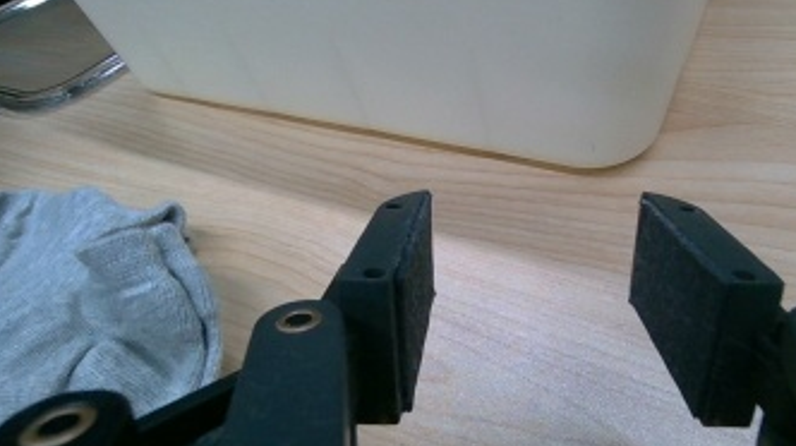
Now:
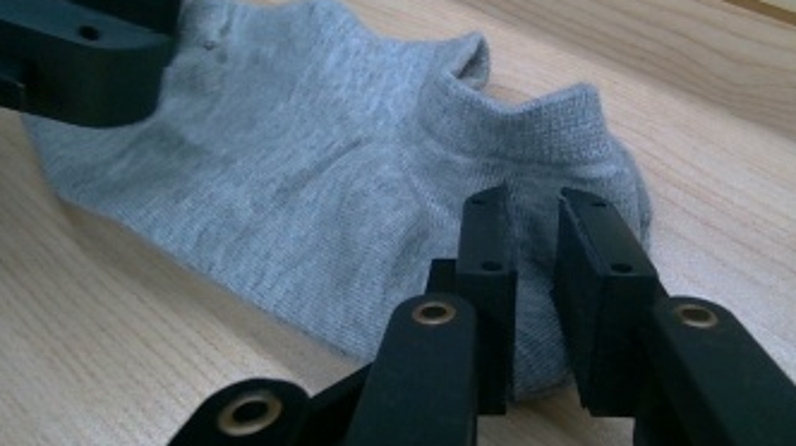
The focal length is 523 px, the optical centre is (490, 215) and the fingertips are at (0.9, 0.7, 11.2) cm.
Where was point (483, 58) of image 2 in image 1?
[176, 215]
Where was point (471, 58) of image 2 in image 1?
[165, 216]
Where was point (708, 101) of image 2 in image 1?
[364, 211]
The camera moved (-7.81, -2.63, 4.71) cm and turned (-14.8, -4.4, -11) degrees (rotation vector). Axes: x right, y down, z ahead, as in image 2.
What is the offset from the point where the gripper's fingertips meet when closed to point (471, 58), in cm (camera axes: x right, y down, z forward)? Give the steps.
In image 1: (165, 216)
Lens distortion: small
Corrected for the turn = (165, 216) rotated by (14.8, 4.4, 11) degrees = (223, 22)
Shift in x = 223 - 471 = -248 px
Pixels from centre = 223 - 490 = -267 px
Depth = (focal length × move right - pixels from centre × move ahead) / shift = (523 × (-7.81) - (-267) × 4.71) / (-248) = (-4084.63 - (-1257.57)) / (-248) = -2827.06 / (-248) = 11.4 cm
Right of the camera = (x - centre x) × depth / focal length = (471 - 490) × 11.4 / 523 = -0.4 cm
Down from the camera = (y - centre y) × depth / focal length = (58 - 215) × 11.4 / 523 = -3.4 cm
Offset = (right, down, depth) - fingertips = (-0.4, -3.4, 11.4) - (0.9, 0.7, 11.2) = (-1.3, -4.1, 0.2) cm
Is that point where the fingertips would close? no
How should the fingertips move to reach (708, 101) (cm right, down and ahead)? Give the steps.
In image 1: (364, 211)
Lens distortion: small
Corrected for the turn = (364, 211) rotated by (14.8, 4.4, 11) degrees = (418, 53)
Shift in x = 418 - 708 = -290 px
Pixels from centre = 418 - 490 = -72 px
Depth = (focal length × move right - pixels from centre × move ahead) / shift = (523 × (-7.81) - (-72) × 4.71) / (-290) = (-4084.63 - (-339.12)) / (-290) = -3745.51 / (-290) = 12.9 cm
Right of the camera = (x - centre x) × depth / focal length = (708 - 490) × 12.9 / 523 = 5.4 cm
Down from the camera = (y - centre y) × depth / focal length = (101 - 215) × 12.9 / 523 = -2.8 cm
Offset = (right, down, depth) - fingertips = (5.4, -2.8, 12.9) - (0.9, 0.7, 11.2) = (4.5, -3.5, 1.7) cm
Is that point where the fingertips would close? no
